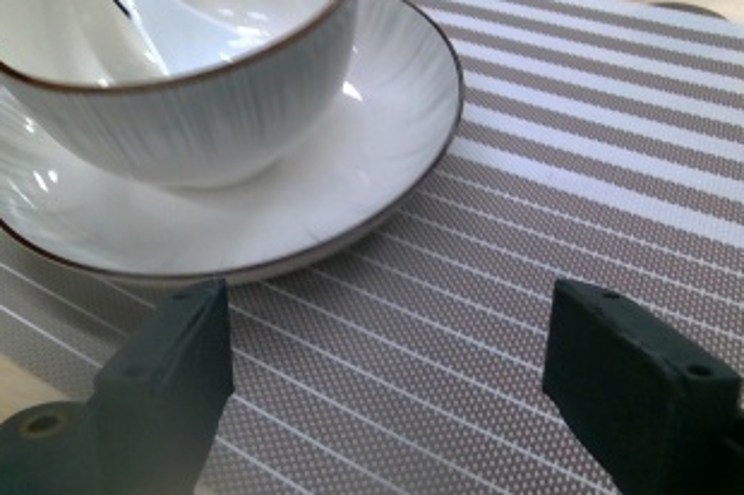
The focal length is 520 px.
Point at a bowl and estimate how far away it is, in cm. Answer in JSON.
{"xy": [178, 85], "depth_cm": 12.6}
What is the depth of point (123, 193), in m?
0.201
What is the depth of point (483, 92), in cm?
23.4
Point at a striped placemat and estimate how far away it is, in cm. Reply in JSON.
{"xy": [642, 174], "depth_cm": 20.1}
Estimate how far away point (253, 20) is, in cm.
19.8
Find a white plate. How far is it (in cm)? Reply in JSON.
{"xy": [118, 227], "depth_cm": 18.9}
